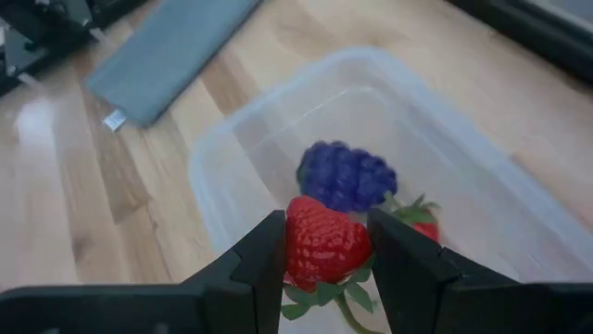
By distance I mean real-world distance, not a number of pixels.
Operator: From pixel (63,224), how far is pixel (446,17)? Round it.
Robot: About 40 centimeters.
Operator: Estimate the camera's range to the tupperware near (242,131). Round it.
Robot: About 17 centimeters.
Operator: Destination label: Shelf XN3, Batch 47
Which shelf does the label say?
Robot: Shelf XN3
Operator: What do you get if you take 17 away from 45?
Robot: Taking 17 away from 45 leaves 28.
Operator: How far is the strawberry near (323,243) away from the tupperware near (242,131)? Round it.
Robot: About 10 centimeters.
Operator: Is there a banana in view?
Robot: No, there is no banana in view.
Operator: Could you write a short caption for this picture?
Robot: A black gripper holds a red strawberry over a clear plastic container with more fruit inside.
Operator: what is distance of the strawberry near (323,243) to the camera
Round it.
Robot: About 9 centimeters.
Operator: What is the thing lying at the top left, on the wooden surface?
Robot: It looks like a folded piece of grey-blue cloth with a small white tag.
